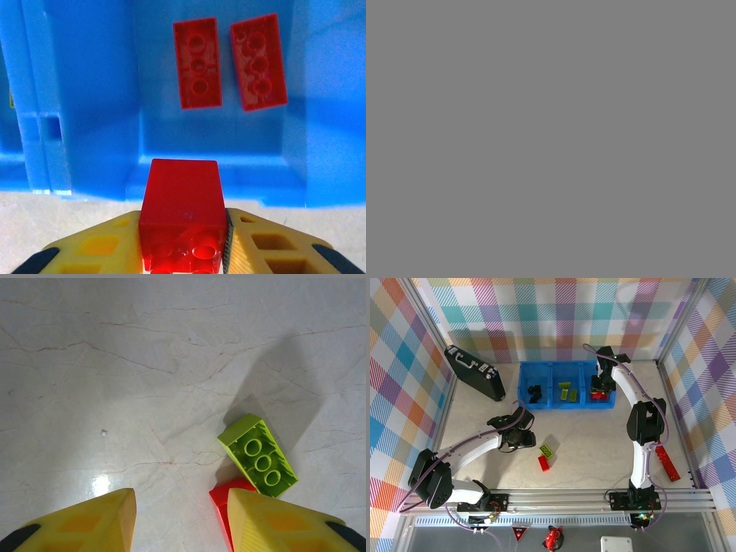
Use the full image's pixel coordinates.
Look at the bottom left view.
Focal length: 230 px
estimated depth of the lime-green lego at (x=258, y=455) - 0.16 m
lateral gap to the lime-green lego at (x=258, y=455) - 0.06 m to the right
